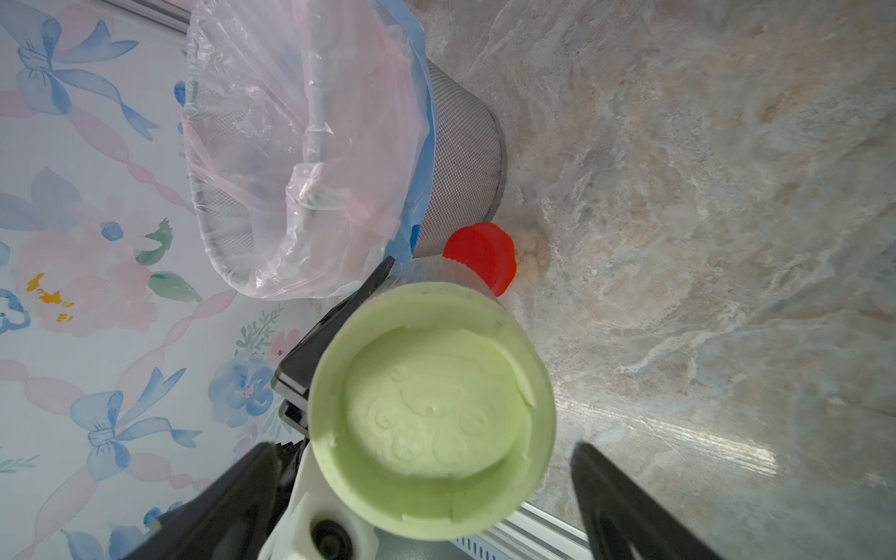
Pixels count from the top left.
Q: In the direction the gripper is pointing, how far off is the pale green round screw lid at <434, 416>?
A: Approx. 0.7 cm
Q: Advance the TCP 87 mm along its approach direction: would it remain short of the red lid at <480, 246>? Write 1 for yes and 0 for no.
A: 1
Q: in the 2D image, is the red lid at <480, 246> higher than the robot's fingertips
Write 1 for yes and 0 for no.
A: 1
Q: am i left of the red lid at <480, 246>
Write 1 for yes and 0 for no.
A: 1
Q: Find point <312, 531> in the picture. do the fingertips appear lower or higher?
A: Higher
